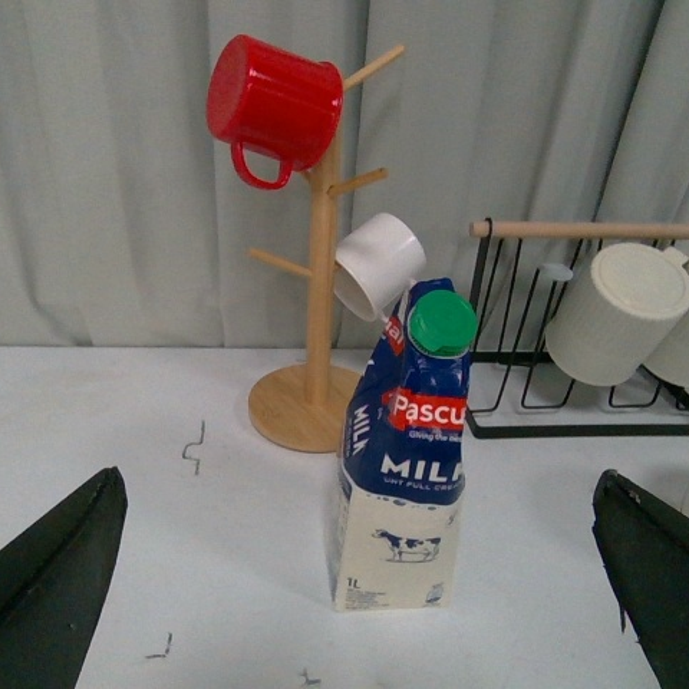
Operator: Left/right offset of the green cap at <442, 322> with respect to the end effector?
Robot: My estimate is 59 mm right.
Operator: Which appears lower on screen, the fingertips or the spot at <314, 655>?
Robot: In the image, the spot at <314, 655> appears lower than the fingertips.
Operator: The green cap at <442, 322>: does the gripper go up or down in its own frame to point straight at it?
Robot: In gripper coordinates, the vertical direction toward the green cap at <442, 322> is down.
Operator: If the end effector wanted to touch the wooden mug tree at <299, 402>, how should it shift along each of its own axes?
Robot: You'd move 6 mm left, 233 mm down and 356 mm forward.
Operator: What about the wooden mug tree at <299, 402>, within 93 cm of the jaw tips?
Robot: yep
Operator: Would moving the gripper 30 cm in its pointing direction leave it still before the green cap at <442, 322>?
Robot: nope
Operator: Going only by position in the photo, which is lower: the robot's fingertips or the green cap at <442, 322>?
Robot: The robot's fingertips are lower in the photo.
